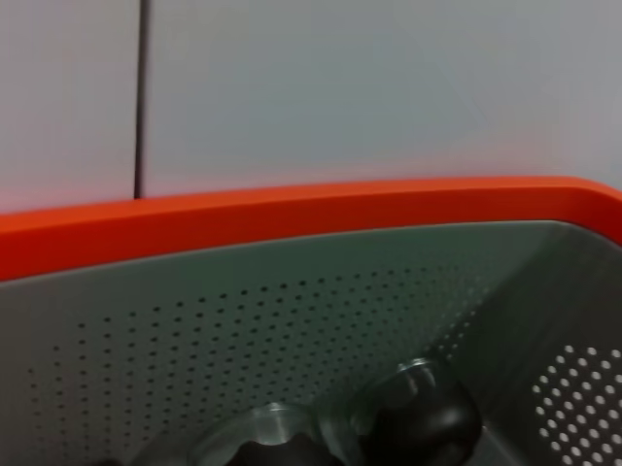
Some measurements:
farther of the point at (576, 320) and the point at (132, 77) - the point at (576, 320)
range to the point at (291, 341) - 31 cm
depth at the point at (289, 27) - 20 cm
